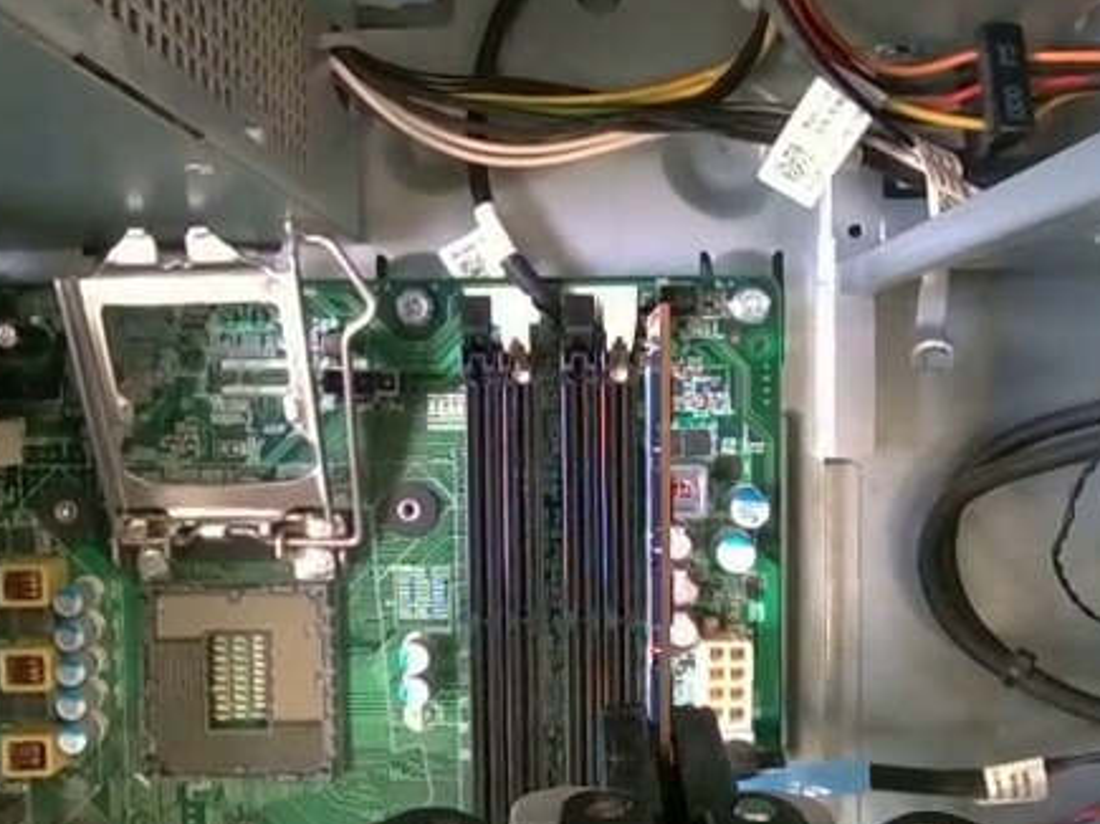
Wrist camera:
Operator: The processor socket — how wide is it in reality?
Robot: ~4.0 centimeters
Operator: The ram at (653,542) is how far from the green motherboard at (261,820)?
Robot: ~10.7 centimeters
